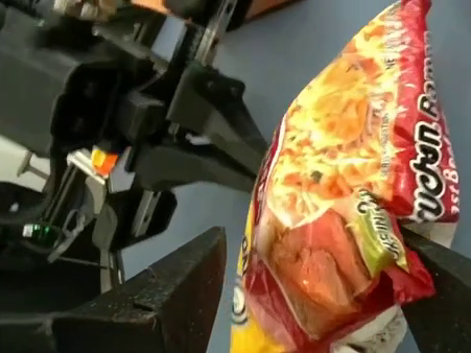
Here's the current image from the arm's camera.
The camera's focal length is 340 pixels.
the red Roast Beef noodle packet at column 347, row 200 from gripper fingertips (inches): 0.8
